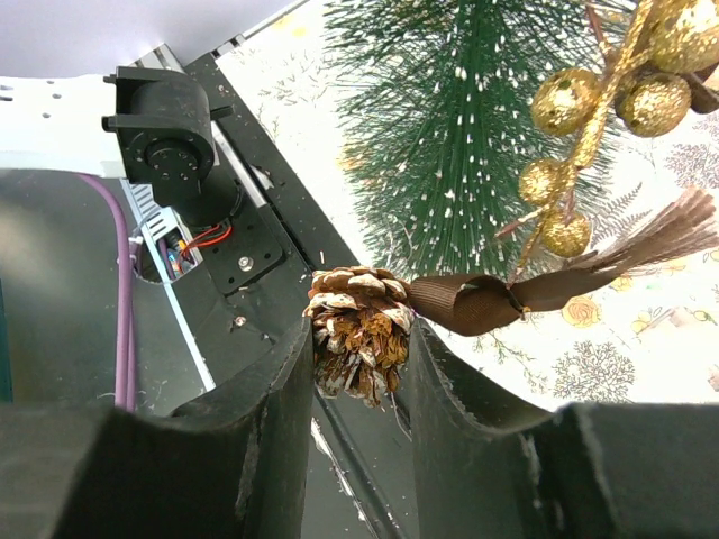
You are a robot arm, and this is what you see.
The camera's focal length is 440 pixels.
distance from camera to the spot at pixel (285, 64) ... 52.9 centimeters
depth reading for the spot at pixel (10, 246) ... 50.6 centimeters
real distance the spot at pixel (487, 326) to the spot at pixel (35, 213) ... 57.6 centimeters
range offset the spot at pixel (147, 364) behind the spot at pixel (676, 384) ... 9.8 centimeters
